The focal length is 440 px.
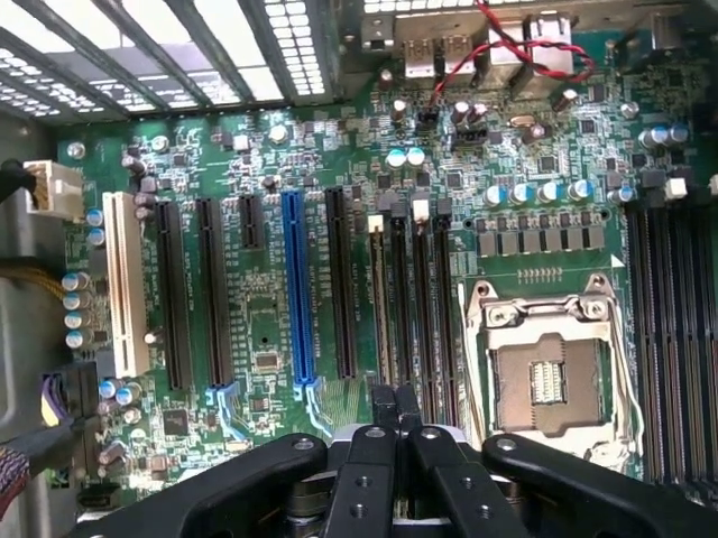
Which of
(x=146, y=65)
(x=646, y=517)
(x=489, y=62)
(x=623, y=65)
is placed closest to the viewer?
(x=646, y=517)

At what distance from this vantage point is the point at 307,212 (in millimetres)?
214

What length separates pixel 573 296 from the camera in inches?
8.21

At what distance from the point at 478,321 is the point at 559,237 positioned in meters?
0.054

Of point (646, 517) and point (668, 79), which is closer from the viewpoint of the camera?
point (646, 517)

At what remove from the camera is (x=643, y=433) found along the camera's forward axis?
20.9cm

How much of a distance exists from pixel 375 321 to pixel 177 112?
0.454 feet

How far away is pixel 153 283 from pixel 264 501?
15.3 cm

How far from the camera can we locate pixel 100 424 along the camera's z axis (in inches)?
8.46

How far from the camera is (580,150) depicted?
21.2 centimetres

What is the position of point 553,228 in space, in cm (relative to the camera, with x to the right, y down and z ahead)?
(9.4, -2.2, 21.1)

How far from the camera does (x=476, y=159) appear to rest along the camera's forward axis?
0.213 m

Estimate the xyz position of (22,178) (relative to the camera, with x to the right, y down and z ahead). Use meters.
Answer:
(-0.128, -0.037, 0.167)

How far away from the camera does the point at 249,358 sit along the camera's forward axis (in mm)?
215

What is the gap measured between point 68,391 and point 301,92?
16.9cm

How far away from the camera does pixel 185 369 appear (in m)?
0.212

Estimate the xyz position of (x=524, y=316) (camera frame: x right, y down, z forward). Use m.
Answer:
(0.079, 0.020, 0.208)

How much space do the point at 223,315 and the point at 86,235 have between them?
79 millimetres

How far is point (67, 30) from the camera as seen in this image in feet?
0.461

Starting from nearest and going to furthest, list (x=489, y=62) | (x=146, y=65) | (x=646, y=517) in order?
(x=646, y=517)
(x=146, y=65)
(x=489, y=62)

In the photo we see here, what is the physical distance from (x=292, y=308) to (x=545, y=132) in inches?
5.81

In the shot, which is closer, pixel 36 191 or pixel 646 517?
pixel 646 517
